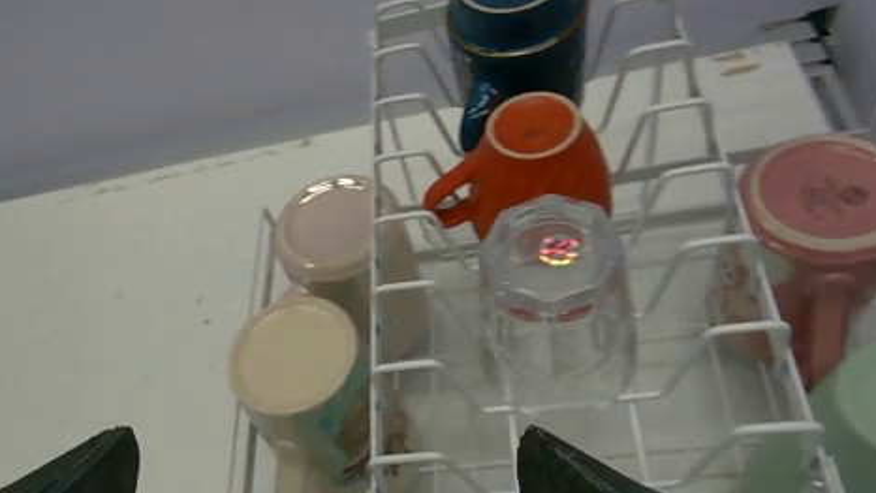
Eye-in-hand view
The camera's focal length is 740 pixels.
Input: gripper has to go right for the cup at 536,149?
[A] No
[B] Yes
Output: [B] Yes
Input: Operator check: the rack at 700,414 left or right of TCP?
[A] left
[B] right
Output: [B] right
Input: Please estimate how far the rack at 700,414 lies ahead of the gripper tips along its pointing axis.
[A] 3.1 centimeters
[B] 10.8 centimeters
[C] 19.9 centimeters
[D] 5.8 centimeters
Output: [C] 19.9 centimeters
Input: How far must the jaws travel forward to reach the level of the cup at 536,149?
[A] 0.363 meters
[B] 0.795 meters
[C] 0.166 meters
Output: [C] 0.166 meters
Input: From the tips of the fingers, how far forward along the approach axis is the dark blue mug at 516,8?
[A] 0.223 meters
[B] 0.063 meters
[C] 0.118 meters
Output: [A] 0.223 meters
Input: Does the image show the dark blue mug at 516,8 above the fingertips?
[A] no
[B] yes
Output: [B] yes
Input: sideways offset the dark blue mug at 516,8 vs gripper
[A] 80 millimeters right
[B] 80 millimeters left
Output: [A] 80 millimeters right
